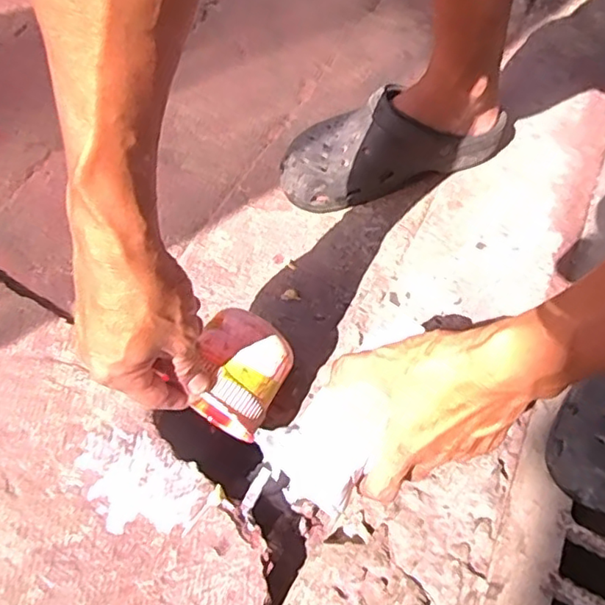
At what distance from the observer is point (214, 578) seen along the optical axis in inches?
18.38

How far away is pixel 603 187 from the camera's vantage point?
0.688 metres

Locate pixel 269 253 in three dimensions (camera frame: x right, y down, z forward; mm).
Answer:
(-35, -51, 615)

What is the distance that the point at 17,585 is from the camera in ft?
1.497

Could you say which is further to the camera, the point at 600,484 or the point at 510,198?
the point at 510,198

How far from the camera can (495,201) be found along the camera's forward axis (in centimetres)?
66.7

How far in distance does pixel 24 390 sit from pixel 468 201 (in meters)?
0.500

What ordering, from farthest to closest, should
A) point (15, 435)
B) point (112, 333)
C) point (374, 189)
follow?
point (374, 189)
point (15, 435)
point (112, 333)

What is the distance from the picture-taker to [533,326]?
31.1cm

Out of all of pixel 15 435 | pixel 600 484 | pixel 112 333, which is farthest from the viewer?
pixel 15 435

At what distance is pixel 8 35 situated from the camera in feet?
2.651

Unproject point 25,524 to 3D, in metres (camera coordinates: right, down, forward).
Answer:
(-0.225, 0.180, 0.478)

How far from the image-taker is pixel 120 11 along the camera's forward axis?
0.257m

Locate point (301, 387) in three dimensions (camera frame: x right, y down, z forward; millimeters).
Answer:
(-1, 77, 533)

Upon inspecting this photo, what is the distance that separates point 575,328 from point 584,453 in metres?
0.220

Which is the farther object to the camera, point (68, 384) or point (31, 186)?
point (31, 186)

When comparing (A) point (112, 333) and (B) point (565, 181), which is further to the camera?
(B) point (565, 181)

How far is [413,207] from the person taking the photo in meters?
0.656

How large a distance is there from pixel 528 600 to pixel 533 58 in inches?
28.70

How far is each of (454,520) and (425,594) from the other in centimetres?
6.1

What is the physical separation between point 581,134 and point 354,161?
32.0cm

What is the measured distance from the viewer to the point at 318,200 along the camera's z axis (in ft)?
2.065

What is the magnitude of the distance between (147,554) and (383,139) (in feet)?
1.506
